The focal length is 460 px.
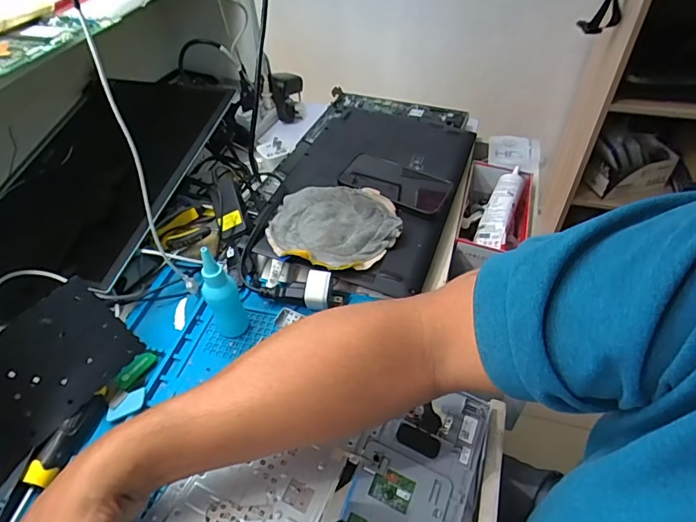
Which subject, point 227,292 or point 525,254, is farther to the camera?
point 227,292

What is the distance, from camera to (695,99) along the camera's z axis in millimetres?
975

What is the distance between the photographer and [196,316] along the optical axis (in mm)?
538

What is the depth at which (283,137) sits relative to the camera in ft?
2.786

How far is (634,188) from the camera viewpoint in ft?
3.906

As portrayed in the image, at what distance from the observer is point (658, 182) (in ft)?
3.909

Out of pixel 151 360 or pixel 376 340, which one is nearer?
pixel 376 340

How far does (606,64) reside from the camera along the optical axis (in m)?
1.100

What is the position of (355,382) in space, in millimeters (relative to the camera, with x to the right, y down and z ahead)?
(5, 85, 322)

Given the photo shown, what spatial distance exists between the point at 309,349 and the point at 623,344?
19.3 cm

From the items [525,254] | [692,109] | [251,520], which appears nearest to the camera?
[525,254]

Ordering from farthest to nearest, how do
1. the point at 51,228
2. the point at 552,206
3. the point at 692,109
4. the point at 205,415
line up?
the point at 552,206 → the point at 692,109 → the point at 51,228 → the point at 205,415

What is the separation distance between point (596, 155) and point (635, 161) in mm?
112

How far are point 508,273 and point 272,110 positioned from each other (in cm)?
67.5

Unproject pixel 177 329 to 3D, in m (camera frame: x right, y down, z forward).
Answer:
(-0.199, 0.080, 0.530)

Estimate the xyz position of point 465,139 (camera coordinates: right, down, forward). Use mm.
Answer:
(184, -190, 724)

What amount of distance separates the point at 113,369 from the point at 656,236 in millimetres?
469

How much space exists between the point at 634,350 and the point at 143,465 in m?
0.307

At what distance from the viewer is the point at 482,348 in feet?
0.952

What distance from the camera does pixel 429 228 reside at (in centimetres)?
59.6

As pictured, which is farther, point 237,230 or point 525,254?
point 237,230

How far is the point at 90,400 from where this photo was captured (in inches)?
17.64

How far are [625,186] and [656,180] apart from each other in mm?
78
